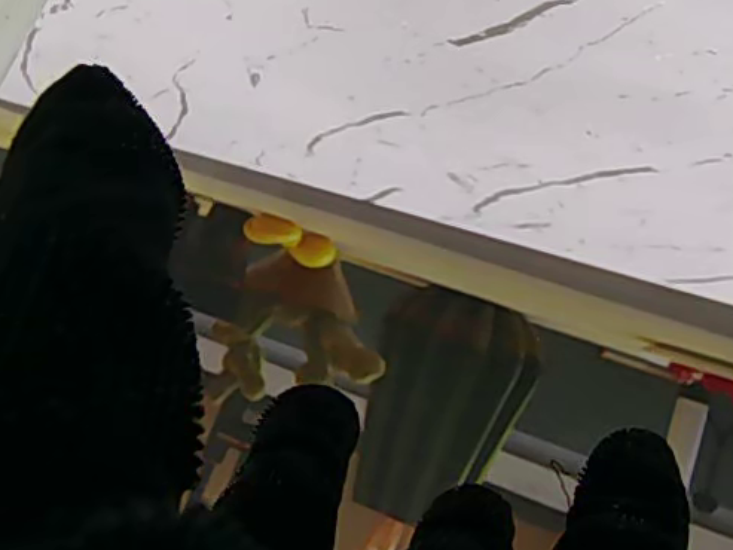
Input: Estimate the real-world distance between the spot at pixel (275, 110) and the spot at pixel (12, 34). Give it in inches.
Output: 8.7 inches
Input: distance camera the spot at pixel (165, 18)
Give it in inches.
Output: 12.7 inches
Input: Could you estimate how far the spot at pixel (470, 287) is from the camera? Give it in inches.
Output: 26.4 inches
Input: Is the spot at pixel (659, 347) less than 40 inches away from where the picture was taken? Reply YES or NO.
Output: YES
